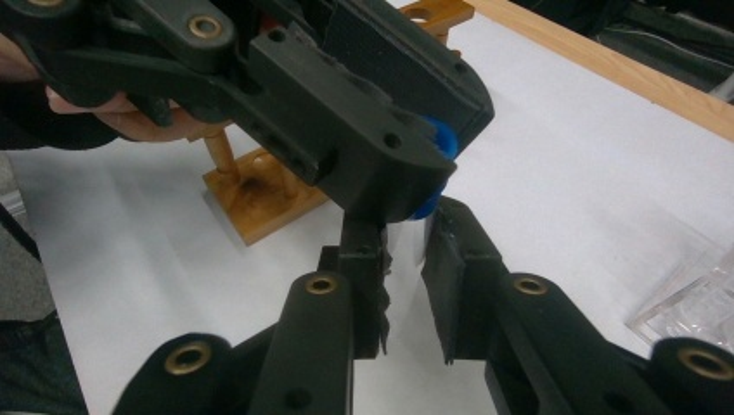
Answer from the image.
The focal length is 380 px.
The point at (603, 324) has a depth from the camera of 23.1 cm.
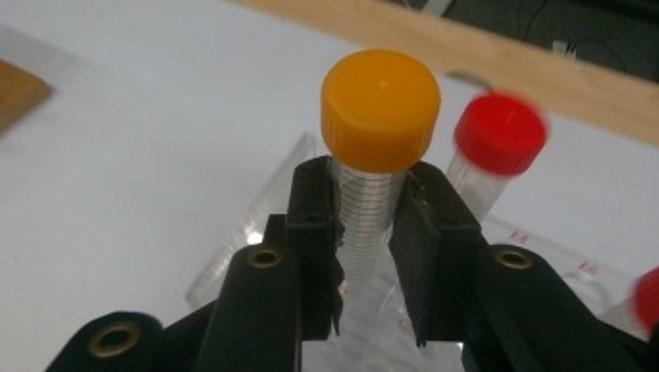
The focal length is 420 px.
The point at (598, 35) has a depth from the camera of 136.7 cm.
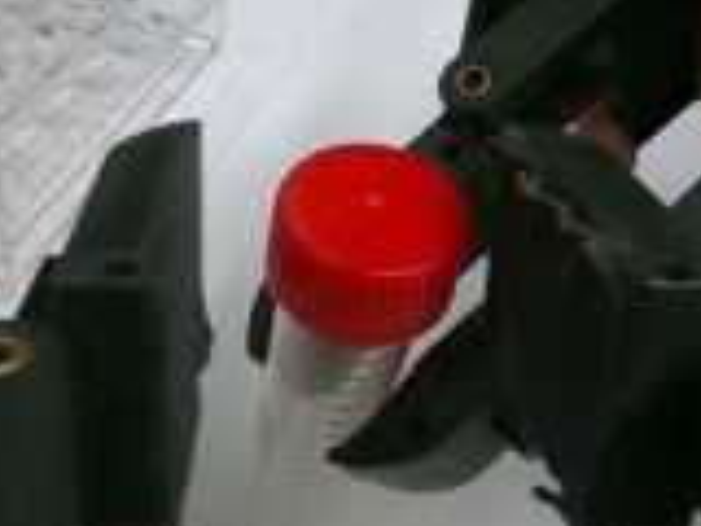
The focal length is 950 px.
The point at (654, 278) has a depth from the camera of 7.1 cm.
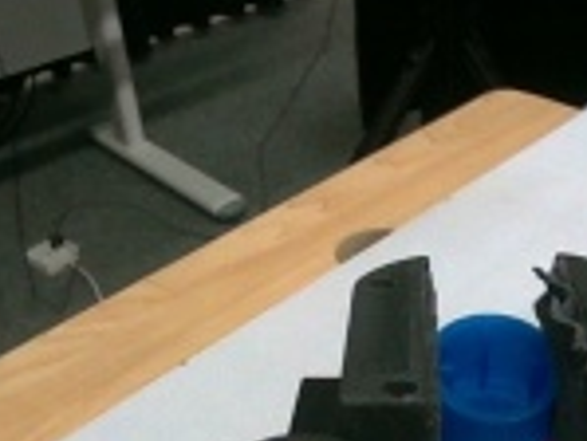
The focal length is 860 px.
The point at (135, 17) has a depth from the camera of 238.3 cm.
